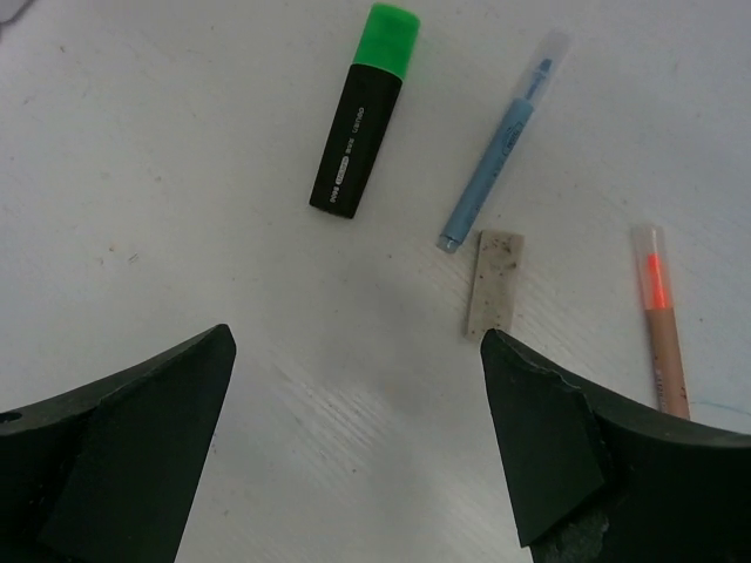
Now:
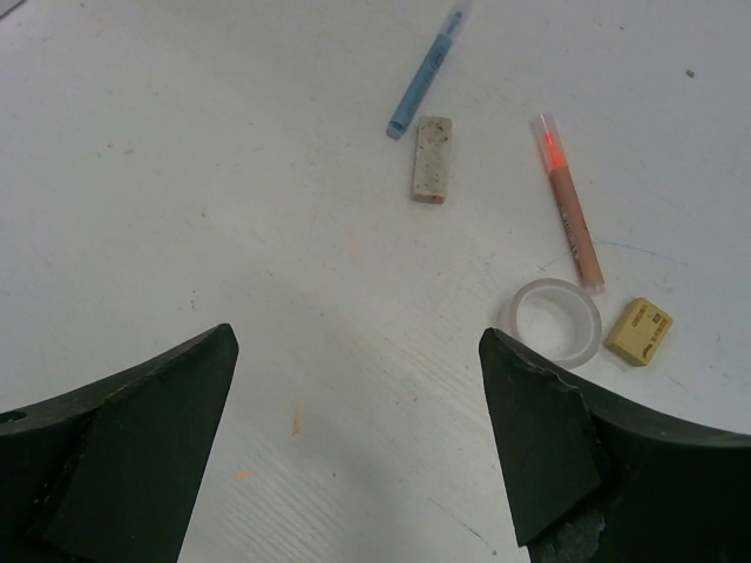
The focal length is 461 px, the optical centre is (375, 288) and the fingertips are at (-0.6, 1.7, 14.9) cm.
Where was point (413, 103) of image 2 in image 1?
[473, 209]
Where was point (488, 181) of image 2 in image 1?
[564, 314]
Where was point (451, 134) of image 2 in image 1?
[521, 256]
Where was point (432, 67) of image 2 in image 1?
[503, 153]
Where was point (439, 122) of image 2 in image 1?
[507, 240]
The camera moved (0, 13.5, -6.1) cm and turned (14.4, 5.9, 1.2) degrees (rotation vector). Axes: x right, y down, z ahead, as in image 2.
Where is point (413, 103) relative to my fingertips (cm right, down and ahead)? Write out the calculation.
Same point in image 1: (473, 209)
Lens distortion: small
Without the rotation = (473, 209) rotated by (-14.4, -5.9, -1.2) degrees = (423, 325)
Parallax in y = 325 − 103 = 222 px
Pixels from centre = 325 − 288 = 37 px
Depth = (focal length × move down − pixels from centre × move ahead) ÷ parallax = (461 × 13.5 − 37 × (-6.1)) ÷ 222 = (6223.5 − (-225.7)) ÷ 222 = 6449.2 ÷ 222 = 29.1 cm
Right of the camera = (x − centre x) × depth ÷ focal length = (413 − 375) × 29.1 ÷ 461 = 2.4 cm
Down from the camera = (y − centre y) × depth ÷ focal length = (103 − 288) × 29.1 ÷ 461 = -11.7 cm
Offset = (right, down, depth) − fingertips = (2.4, -11.7, 29.1) − (-0.6, 1.7, 14.9) = (3.0, -13.4, 14.2) cm
Between the fingers? no
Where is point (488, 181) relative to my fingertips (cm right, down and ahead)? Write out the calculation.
Same point in image 1: (564, 314)
Lens distortion: small
Without the rotation = (564, 314) rotated by (-14.4, -5.9, -1.2) degrees = (519, 428)
Parallax in y = 428 − 181 = 247 px
Pixels from centre = 428 − 288 = 140 px
Depth = (focal length × move down − pixels from centre × move ahead) ÷ parallax = (461 × 13.5 − 140 × (-6.1)) ÷ 247 = (6223.5 − (-854)) ÷ 247 = 7077.5 ÷ 247 = 28.7 cm
Right of the camera = (x − centre x) × depth ÷ focal length = (488 − 375) × 28.7 ÷ 461 = 7.0 cm
Down from the camera = (y − centre y) × depth ÷ focal length = (181 − 288) × 28.7 ÷ 461 = -6.7 cm
Offset = (right, down, depth) − fingertips = (7.0, -6.7, 28.7) − (-0.6, 1.7, 14.9) = (7.6, -8.4, 13.8) cm
Between the fingers? no
